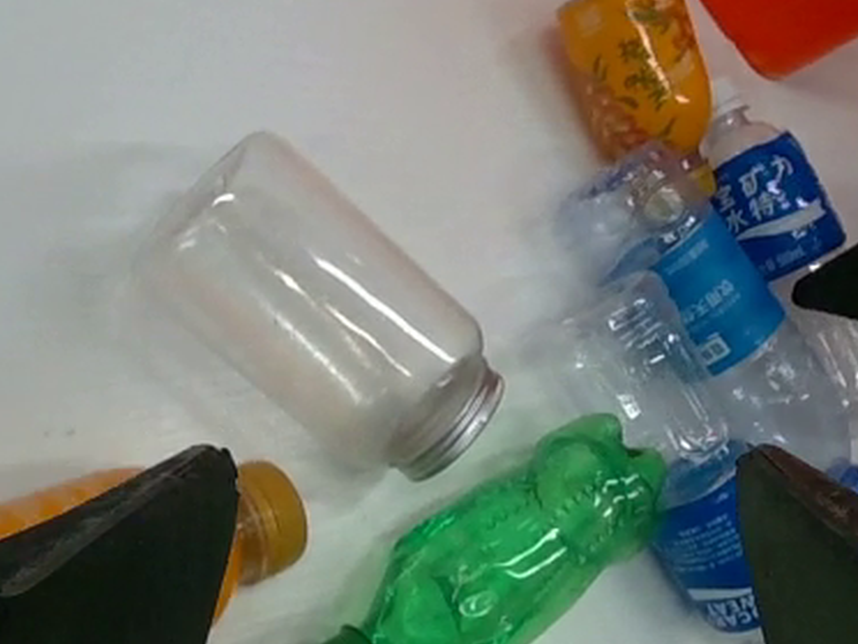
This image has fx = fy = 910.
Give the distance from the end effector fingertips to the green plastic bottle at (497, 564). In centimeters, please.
I'd put it at 19.6 centimeters.

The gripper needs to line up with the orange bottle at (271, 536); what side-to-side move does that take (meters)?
Approximately 0.075 meters to the left.

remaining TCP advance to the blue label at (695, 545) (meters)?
Close to 0.101 meters.

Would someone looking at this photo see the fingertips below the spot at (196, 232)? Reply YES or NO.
YES.

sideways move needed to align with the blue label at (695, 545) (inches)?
Around 3.2 inches to the right.

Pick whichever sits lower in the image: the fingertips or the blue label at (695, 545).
The blue label at (695, 545) is lower in the image.

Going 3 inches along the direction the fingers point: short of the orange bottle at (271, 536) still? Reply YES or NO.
NO

